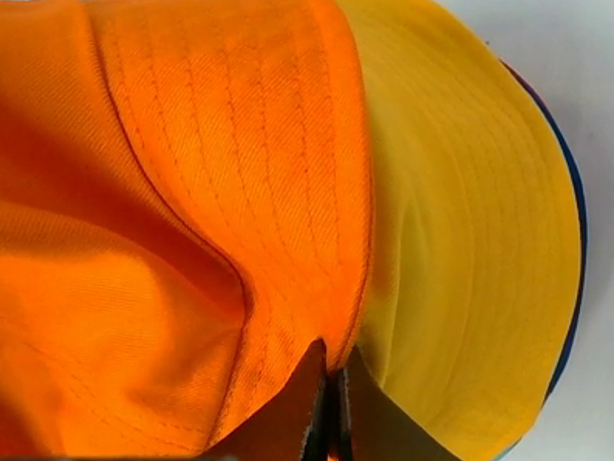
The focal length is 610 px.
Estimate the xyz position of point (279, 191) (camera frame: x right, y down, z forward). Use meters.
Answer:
(-0.007, -0.010, 0.151)

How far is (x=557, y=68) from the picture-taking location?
0.337 metres

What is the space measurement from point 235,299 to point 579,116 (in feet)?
0.763

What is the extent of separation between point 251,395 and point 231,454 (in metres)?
0.093

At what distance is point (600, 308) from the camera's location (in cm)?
30.3

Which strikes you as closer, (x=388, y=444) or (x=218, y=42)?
(x=388, y=444)

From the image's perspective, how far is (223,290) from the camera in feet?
0.614

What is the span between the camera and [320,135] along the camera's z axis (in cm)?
14.6

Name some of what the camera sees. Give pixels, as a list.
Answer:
- orange hat [73, 215]

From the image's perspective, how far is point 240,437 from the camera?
87 mm

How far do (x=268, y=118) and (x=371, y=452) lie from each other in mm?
93

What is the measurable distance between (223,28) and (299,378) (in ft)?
0.292

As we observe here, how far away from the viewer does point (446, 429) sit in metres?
0.192

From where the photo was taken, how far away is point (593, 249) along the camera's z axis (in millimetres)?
310

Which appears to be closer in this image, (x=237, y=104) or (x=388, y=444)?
(x=388, y=444)

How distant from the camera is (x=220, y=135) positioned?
155 millimetres

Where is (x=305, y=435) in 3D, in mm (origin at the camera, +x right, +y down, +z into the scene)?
(-1, 30, 87)
